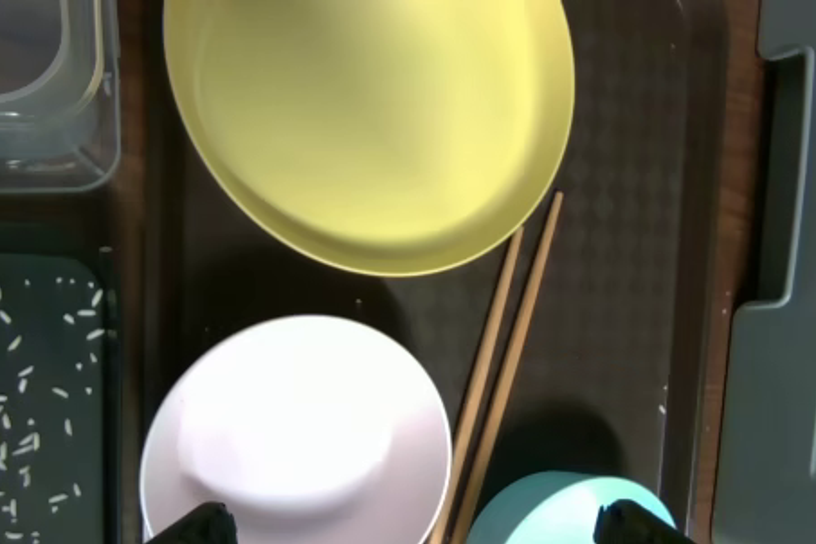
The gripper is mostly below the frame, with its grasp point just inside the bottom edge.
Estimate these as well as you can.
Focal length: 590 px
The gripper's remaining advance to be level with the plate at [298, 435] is 14 cm.
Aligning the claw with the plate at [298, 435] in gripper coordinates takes 5 cm left and 9 cm down.
